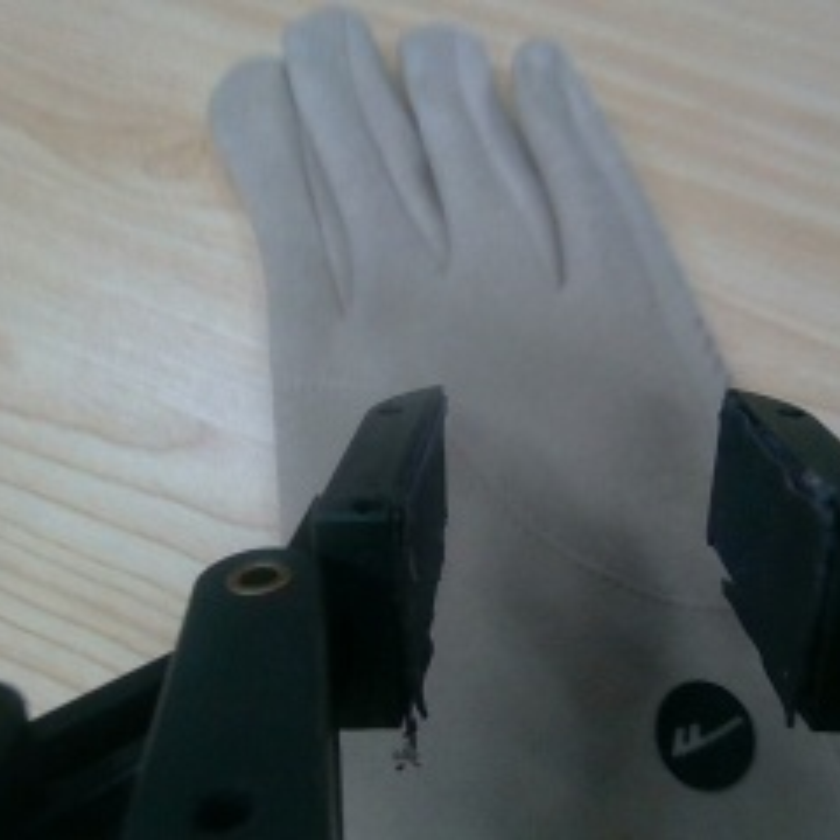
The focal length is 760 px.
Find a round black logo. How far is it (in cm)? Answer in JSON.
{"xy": [705, 726], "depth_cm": 11.1}
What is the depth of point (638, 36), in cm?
20.6
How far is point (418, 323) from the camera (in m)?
0.143
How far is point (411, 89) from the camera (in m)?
0.170
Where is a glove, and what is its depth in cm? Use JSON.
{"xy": [474, 274], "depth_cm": 14.6}
